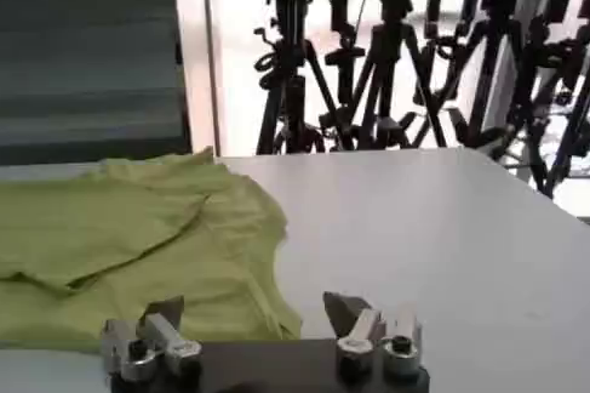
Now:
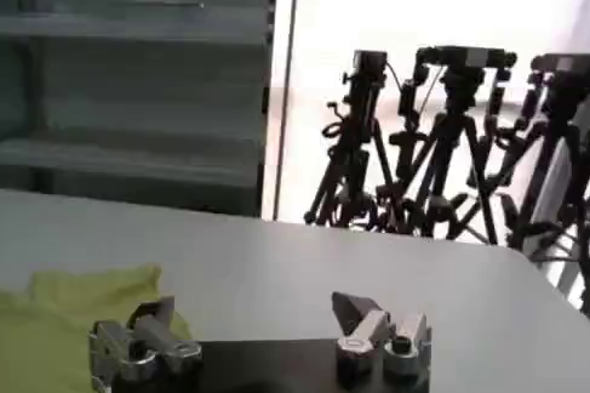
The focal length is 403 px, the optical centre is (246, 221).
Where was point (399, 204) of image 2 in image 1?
[345, 132]
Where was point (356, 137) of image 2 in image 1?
[289, 61]
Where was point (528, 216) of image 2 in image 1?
[479, 124]
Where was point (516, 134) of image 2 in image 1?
[458, 41]
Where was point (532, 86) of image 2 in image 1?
out of view
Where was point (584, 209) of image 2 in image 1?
[531, 111]
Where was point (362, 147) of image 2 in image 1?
[297, 72]
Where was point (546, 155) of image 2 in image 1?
[491, 58]
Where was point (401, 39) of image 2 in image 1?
out of view
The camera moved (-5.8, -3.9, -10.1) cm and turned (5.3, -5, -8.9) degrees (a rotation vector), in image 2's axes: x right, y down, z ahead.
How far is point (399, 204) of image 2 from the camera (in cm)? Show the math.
In image 1: (345, 132)
Lens distortion: small
Without the rotation = (345, 132) rotated by (-5.3, 5, 8.9) degrees = (391, 188)
Shift in y = 188 - 204 = -16 px
Pixels from centre = 188 - 221 = -33 px
Depth = (focal length × move down - pixels from centre × move ahead) / shift = (403 × (-3.9) - (-33) × (-10.1)) / (-16) = (-1571.7 - 333.3) / (-16) = -1905 / (-16) = 119.1 cm
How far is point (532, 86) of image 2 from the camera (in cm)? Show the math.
In image 1: out of view, so can't triangulate
Estimated depth ≈ 119.5 cm
